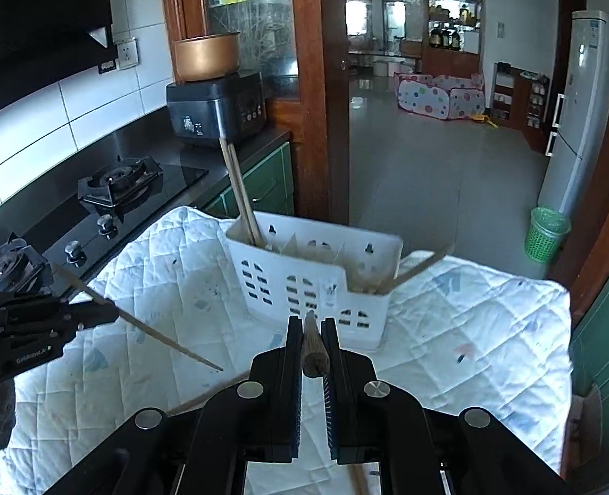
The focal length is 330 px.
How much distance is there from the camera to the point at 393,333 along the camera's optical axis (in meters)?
0.418

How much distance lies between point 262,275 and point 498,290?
13.97 inches

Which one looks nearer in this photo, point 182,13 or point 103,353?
point 103,353

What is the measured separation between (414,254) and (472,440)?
466 millimetres

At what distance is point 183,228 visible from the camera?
637 mm

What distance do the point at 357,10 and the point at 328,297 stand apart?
205.29 inches

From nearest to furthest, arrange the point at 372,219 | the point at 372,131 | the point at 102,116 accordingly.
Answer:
the point at 102,116 → the point at 372,219 → the point at 372,131

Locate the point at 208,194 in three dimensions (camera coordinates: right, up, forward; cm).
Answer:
(-24.9, 13.9, 81.9)

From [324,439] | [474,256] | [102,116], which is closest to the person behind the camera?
[324,439]

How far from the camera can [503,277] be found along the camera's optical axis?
45.8 cm

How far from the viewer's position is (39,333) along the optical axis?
0.176 metres

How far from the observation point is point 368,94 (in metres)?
4.267

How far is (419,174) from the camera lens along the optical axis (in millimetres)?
2401

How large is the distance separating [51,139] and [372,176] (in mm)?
2103

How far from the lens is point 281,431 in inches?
2.73

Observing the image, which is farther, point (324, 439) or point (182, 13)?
point (182, 13)

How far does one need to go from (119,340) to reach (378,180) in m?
2.205

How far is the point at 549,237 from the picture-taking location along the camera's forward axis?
4.730 feet

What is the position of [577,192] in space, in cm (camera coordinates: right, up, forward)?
(155.9, 31.2, 137.0)

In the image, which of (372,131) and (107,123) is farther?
(372,131)

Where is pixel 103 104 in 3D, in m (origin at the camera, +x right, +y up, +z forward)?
(-0.713, 0.507, 0.923)

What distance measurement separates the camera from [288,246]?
39.6 cm

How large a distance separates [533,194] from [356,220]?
5.075 feet
